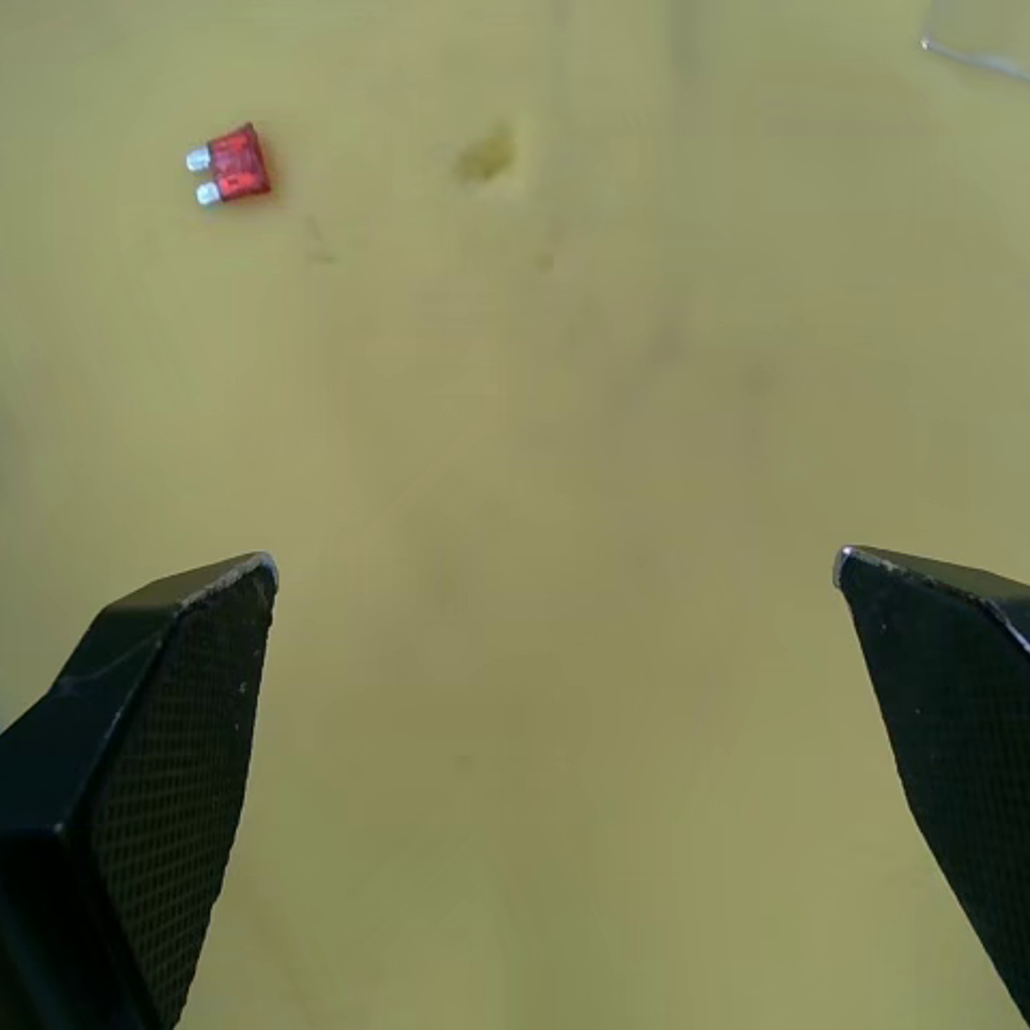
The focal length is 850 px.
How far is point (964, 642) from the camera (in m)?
0.077
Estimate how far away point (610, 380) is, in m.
0.190
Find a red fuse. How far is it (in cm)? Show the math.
Location: (232, 164)
Endpoints: (219, 138), (235, 201)
Size in pixels = √((235 - 219)² + (201 - 138)²) = 65 px
Real size ≈ 1.6 cm
Distance = focal length × real size / size in pixels = 850 × 1.6 / 65 = 20.9 cm
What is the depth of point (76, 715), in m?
0.063
